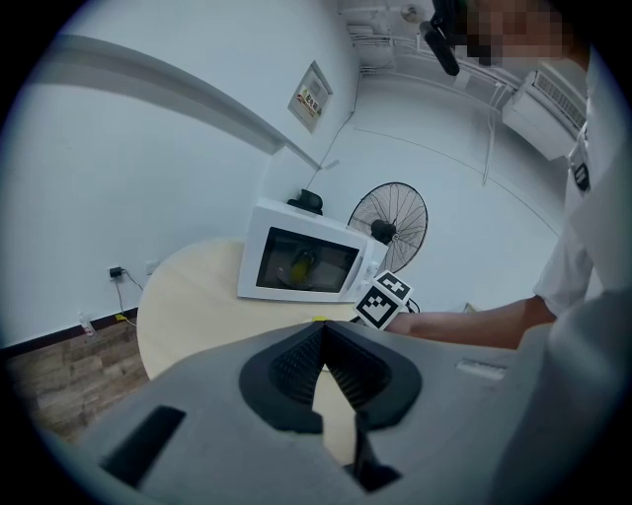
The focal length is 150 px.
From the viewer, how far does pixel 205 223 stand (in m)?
0.937

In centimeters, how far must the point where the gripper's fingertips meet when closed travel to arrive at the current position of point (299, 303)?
36.7

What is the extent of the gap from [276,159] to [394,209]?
1.067m

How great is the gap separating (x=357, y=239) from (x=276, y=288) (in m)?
0.269

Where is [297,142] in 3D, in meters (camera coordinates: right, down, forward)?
(-0.186, -0.944, 1.140)

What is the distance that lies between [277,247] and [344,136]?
1871mm

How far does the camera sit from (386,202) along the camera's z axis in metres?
1.035

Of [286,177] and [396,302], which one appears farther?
[286,177]

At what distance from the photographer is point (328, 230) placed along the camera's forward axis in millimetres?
377

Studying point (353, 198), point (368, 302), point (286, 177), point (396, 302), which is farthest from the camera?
point (353, 198)

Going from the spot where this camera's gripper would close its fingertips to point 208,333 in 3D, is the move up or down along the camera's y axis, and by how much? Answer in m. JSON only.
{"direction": "down", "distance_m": 0.120}

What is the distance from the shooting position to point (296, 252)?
373mm

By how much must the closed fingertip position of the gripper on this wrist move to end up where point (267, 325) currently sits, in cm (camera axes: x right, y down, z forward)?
(-13.3, 13.2, 21.6)

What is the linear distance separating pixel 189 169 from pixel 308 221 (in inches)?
36.58

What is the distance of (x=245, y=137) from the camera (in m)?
0.876

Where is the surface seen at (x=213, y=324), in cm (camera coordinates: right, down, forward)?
(-22.9, 16.5, 26.4)

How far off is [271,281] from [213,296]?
16.1cm

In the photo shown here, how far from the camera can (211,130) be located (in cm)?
65.7

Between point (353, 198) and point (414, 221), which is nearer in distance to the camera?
point (414, 221)

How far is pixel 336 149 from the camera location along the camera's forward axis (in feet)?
5.233

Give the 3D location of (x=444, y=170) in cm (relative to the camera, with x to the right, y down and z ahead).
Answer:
(133.7, -84.5, 118.7)

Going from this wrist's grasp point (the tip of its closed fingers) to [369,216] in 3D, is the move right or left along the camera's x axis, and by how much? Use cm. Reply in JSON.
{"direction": "right", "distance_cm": 37.9}

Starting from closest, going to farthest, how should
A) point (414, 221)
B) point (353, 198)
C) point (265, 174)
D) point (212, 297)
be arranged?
point (212, 297) < point (414, 221) < point (265, 174) < point (353, 198)

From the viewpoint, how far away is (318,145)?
1.394 m

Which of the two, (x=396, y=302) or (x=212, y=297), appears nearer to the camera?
(x=396, y=302)

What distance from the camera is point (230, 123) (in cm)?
72.8

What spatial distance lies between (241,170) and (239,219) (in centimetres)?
41.8
